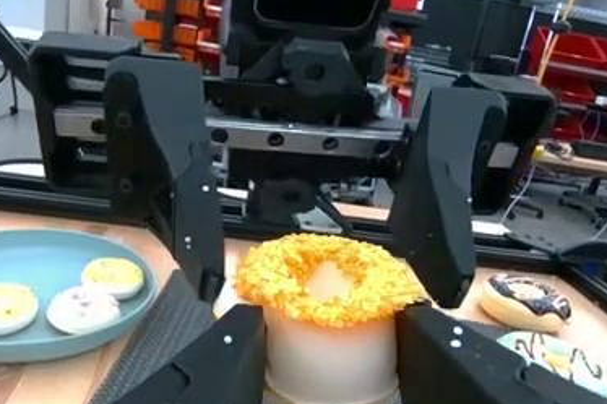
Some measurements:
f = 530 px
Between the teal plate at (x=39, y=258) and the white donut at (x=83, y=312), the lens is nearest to the white donut.
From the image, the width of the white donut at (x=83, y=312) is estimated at 5 centimetres.
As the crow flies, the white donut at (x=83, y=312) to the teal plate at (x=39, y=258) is 12 centimetres.
